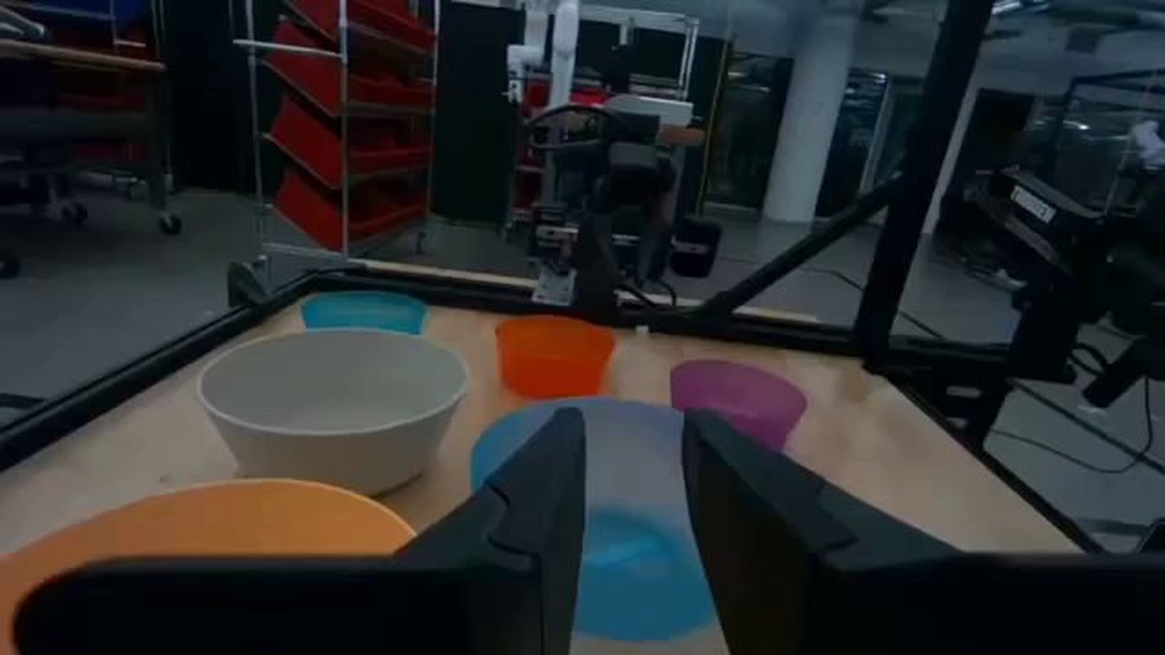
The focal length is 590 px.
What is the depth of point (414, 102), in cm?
365.9
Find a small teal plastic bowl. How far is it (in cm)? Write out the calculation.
Position in the image: (377, 310)
Endpoints: (303, 307), (424, 314)
Apparent span = √((424 − 303)² + (314 − 307)²) = 121 px
Real span ≈ 11.9 cm
Distance from the camera = focal length × real span ÷ apparent span = 590 × 11.9 ÷ 121 = 58.0 cm
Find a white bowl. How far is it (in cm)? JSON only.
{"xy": [330, 401], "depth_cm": 47.4}
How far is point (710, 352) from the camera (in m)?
0.73
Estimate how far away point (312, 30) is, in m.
2.85
